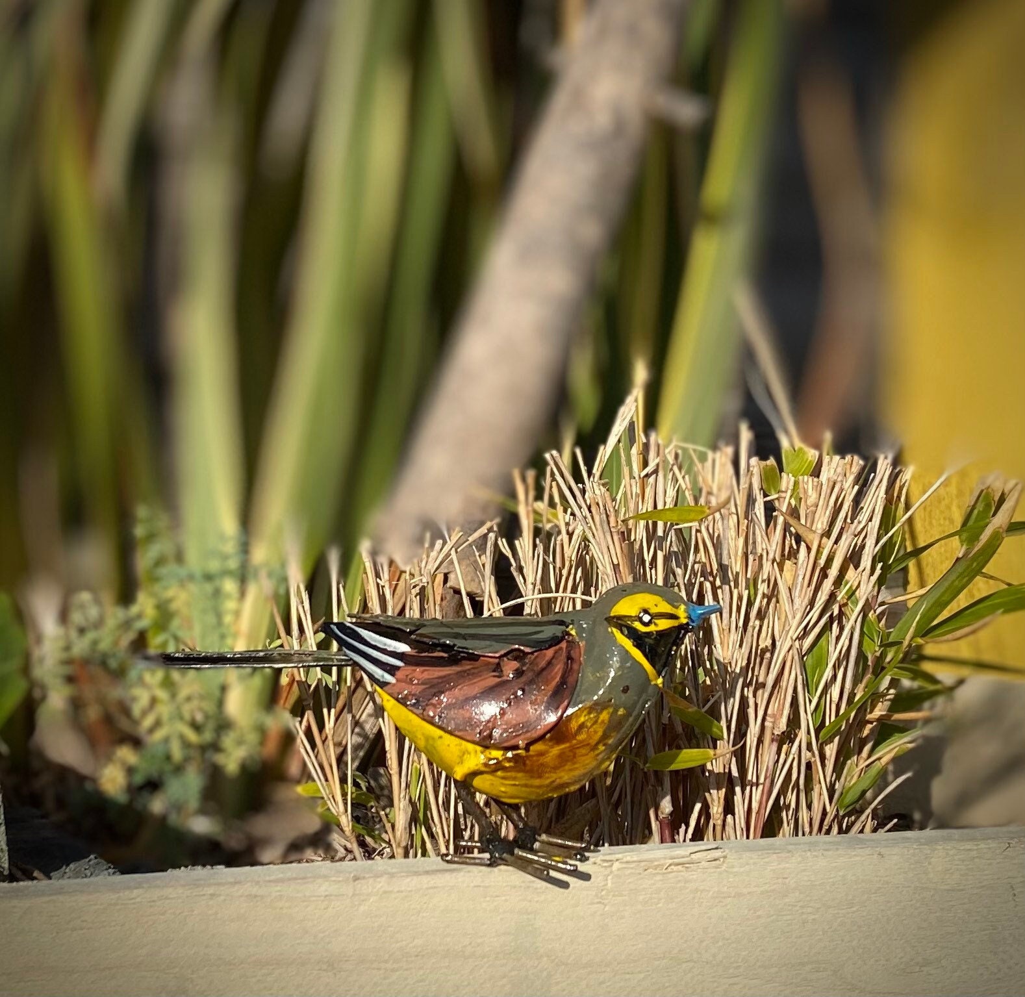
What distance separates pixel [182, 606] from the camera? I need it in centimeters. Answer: Approx. 95.3 centimeters
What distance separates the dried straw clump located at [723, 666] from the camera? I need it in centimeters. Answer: Approx. 64.6 centimeters
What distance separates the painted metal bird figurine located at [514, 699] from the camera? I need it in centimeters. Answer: Approx. 56.1 centimeters
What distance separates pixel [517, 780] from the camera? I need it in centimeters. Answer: Approx. 57.0 centimeters
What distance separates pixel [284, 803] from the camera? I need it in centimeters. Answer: Approx. 93.8 centimeters
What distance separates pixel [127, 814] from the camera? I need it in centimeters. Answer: Approx. 96.5 centimeters
